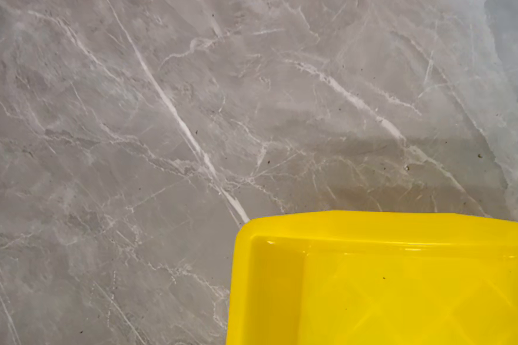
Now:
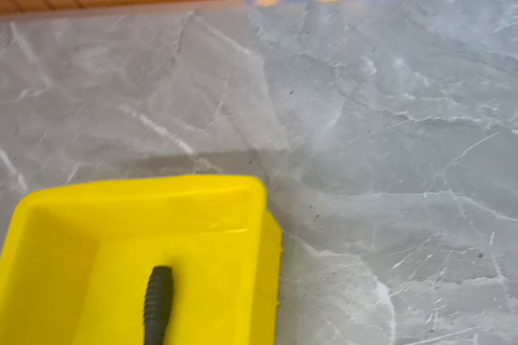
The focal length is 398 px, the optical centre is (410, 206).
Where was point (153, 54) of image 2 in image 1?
out of view
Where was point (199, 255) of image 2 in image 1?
[427, 285]
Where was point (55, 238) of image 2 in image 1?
[275, 268]
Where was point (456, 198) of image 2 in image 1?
out of view
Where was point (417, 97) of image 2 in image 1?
out of view
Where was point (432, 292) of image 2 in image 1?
out of view
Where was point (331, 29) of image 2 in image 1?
out of view
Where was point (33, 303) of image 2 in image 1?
out of view
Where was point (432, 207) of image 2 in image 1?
out of view
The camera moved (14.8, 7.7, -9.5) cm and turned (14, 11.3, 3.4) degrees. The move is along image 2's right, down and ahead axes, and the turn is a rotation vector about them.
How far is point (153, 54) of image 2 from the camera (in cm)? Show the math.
Same point in image 1: out of view, so can't triangulate
Estimated depth: about 45.0 cm
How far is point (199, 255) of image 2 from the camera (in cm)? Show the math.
Same point in image 1: (427, 285)
Lens distortion: small
With the camera's turn undone = (427, 285) rotated by (-14, -11.3, -3.4) degrees = (354, 396)
Shift in x = 354 - 199 = 155 px
Pixels from centre = 354 - 410 = -56 px
Depth = (focal length * move right - pixels from centre * move ahead) / shift = (398 * 14.8 - (-56) * (-9.5)) / 155 = (5890.4 - 532) / 155 = 5358.4 / 155 = 34.6 cm
